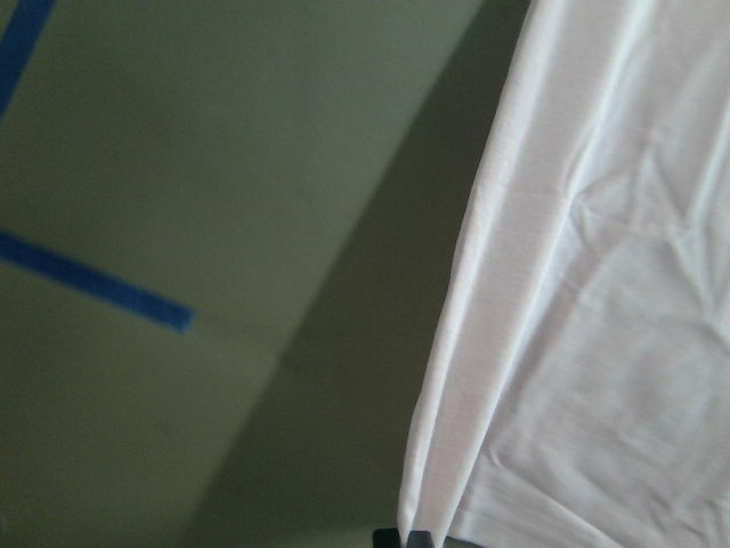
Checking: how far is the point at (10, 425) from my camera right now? 21.5 cm
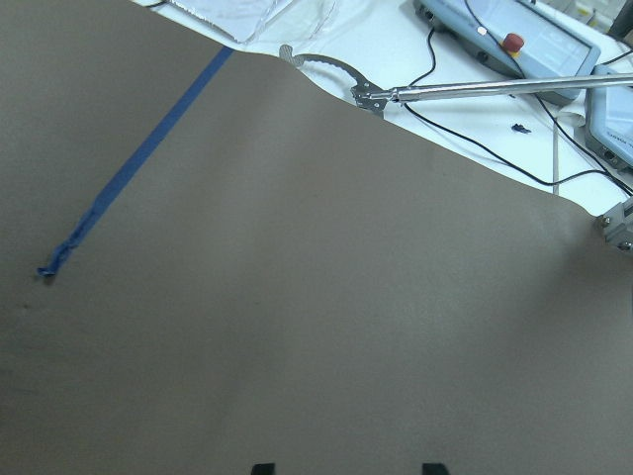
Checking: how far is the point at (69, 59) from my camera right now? 34.5 cm
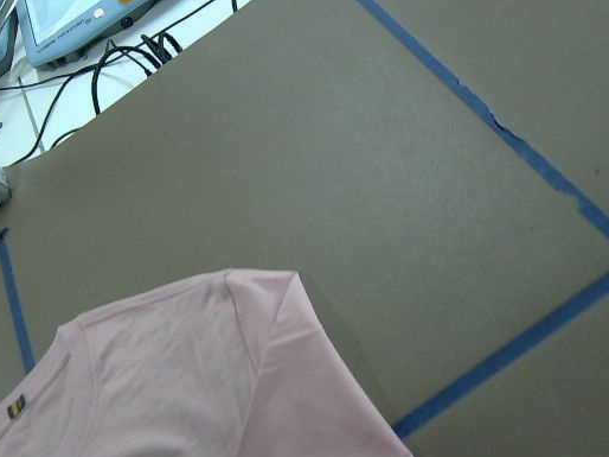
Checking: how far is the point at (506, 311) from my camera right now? 33.2 cm
